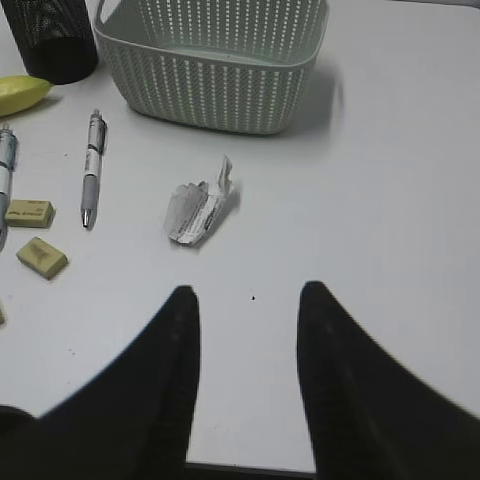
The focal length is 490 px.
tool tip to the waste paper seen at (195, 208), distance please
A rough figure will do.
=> 29 cm
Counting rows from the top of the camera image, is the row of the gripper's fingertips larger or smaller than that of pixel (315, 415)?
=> smaller
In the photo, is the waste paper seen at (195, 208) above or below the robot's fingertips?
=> above
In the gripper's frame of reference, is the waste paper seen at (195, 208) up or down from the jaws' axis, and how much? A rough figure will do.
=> down 8 cm
